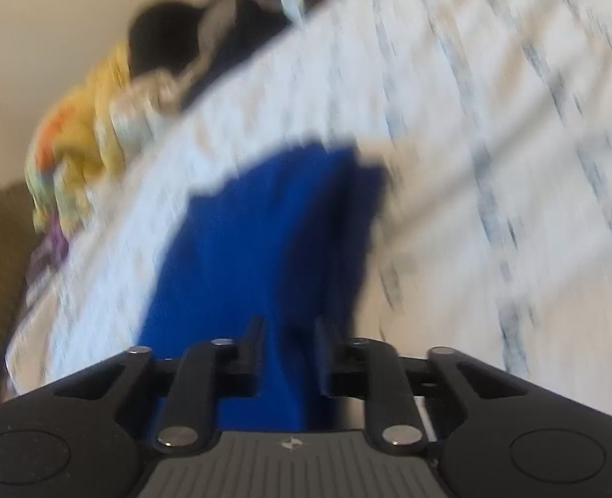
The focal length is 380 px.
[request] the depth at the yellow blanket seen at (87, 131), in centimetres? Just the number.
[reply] 87.2
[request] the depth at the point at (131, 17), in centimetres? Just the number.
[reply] 163.3
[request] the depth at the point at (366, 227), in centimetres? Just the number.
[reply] 24.6
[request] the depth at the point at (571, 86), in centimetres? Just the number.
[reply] 18.6
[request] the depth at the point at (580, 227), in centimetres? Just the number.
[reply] 15.4
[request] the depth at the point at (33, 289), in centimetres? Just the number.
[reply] 99.1
